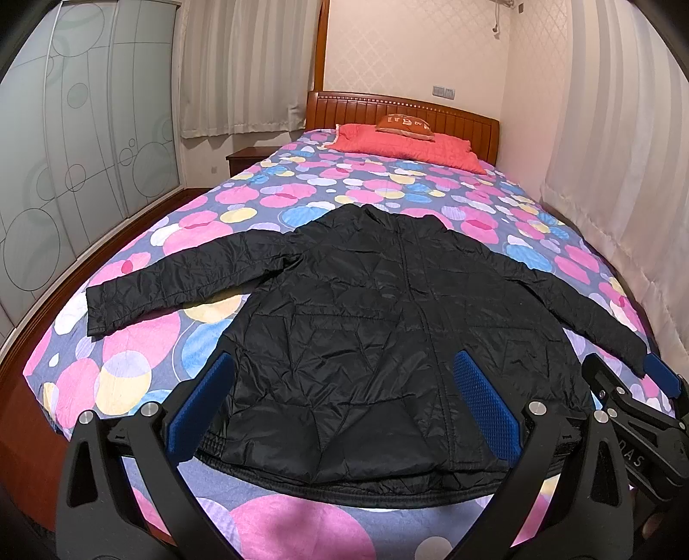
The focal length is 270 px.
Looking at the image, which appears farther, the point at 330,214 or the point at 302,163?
the point at 302,163

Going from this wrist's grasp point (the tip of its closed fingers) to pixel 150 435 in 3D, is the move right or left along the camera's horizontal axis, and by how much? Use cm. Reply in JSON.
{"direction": "left", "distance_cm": 5.4}

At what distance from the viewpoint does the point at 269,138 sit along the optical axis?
1.885 meters

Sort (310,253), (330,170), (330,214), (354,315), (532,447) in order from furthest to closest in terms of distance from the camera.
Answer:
(330,170) → (330,214) → (310,253) → (354,315) → (532,447)

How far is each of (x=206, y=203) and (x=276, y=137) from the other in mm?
1496

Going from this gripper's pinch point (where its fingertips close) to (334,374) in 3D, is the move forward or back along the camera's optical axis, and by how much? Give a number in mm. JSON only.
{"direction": "forward", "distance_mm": 152}

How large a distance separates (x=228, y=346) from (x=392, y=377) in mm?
194

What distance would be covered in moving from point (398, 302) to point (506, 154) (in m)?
1.743

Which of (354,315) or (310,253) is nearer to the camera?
(354,315)

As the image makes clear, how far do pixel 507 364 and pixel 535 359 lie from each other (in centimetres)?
6.0

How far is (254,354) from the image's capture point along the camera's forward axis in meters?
0.285

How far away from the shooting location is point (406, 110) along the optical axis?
159.1cm

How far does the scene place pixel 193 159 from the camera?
6.701 feet

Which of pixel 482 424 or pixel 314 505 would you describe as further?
pixel 314 505

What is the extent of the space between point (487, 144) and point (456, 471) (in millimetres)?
2083

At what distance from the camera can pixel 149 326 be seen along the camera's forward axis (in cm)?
32.5

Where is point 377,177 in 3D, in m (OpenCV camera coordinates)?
(0.130, -0.403, 0.989)

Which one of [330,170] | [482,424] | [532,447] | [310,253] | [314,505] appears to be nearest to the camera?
[532,447]

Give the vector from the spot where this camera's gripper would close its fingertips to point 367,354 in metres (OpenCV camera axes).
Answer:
(0.027, 0.053, 0.174)

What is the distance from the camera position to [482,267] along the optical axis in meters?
0.496

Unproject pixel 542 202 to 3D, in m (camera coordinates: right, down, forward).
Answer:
(0.964, -0.376, 0.984)

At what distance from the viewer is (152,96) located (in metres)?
1.392

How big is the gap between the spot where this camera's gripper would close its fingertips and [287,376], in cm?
17.5

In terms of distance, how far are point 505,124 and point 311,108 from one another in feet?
4.739

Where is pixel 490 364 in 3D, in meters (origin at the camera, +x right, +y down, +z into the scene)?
(0.193, 0.112, 0.299)

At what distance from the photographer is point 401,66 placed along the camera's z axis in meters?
1.433

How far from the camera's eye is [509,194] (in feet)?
3.493
